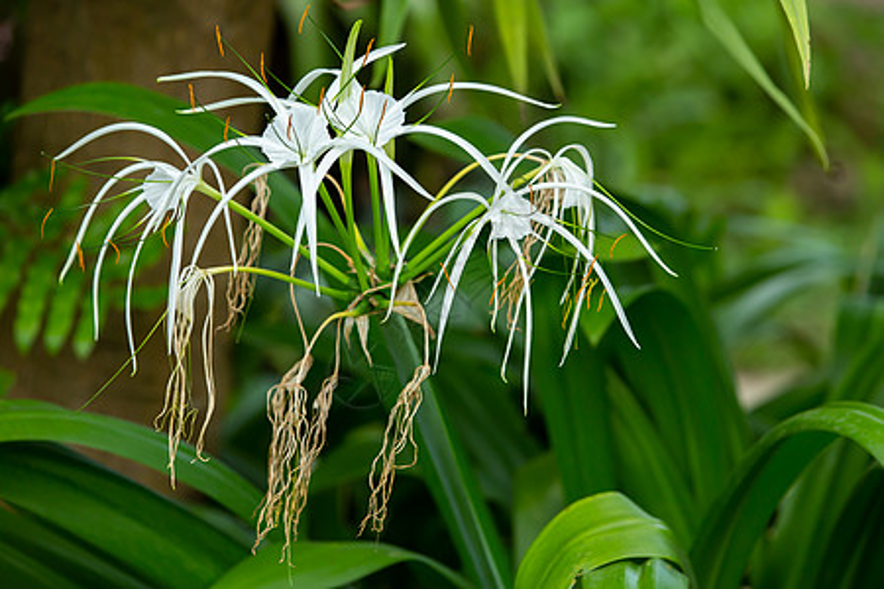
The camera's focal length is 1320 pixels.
- Which has more distance from the camera: the point at x=588, y=478 or the point at x=382, y=118?
Options: the point at x=588, y=478 | the point at x=382, y=118
- the point at x=588, y=478
- What is the depth value of the point at x=276, y=140?
Options: 37 centimeters | 106 centimeters | 63 centimeters | 22 centimeters
- 63 centimeters
- What depth would a depth sensor at the camera report for the white spider lily flower at x=156, y=218?
Options: 41 centimeters | 64 centimeters
- 64 centimeters
- From the narrow curved petal at x=470, y=87, how far is the white spider lily flower at x=156, y=218?
Options: 17 centimeters | 5 centimeters | 3 centimeters | 10 centimeters
- 17 centimeters
- Tell me the distance between the flower cluster at x=382, y=269 and the point at x=382, y=118.
Options: 5 centimeters | 16 centimeters | 9 centimeters
- 9 centimeters
